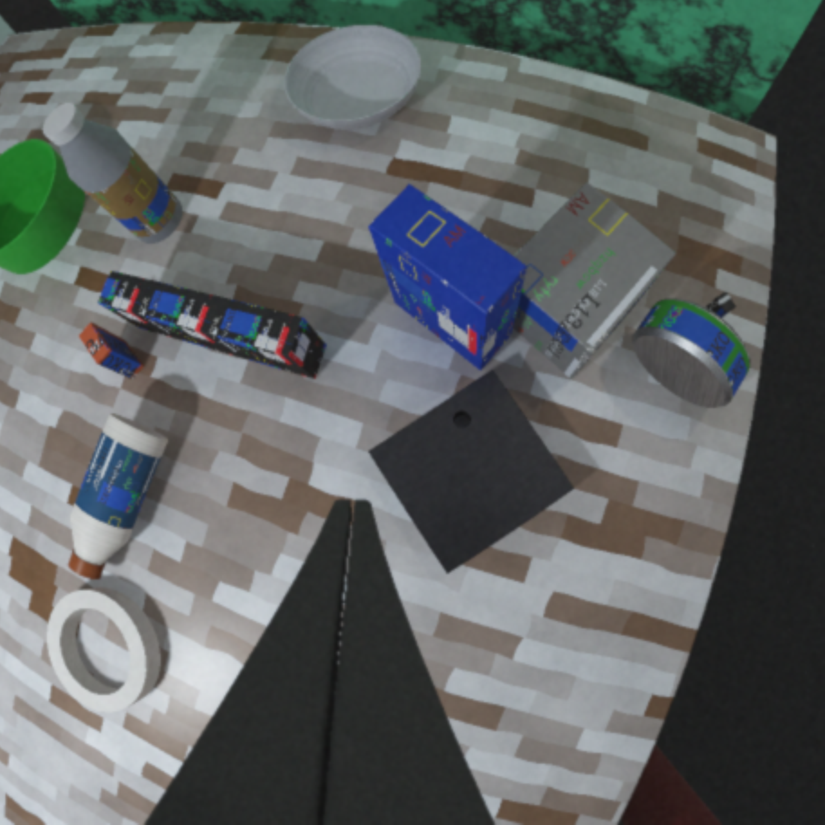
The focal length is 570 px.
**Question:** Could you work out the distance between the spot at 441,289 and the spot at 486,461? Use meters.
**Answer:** 0.132

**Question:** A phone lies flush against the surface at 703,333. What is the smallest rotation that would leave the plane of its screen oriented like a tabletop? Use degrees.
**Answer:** 10

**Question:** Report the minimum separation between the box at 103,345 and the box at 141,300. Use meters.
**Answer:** 0.017

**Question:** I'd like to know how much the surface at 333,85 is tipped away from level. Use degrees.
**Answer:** 0

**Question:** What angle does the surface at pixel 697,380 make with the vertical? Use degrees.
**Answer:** 0

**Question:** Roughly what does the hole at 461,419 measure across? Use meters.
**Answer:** 0.013

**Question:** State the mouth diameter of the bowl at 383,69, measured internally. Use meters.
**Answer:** 0.122

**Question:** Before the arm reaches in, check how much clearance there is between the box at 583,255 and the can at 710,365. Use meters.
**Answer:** 0.011

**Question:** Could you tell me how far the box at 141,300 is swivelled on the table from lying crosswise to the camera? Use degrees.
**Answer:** 17

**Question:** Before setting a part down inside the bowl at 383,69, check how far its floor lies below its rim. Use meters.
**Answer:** 0.033

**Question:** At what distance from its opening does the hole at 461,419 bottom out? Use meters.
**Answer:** 0.019

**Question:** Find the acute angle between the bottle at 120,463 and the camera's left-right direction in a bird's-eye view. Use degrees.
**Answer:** 67

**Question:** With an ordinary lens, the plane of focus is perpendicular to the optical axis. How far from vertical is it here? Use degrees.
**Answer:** 79

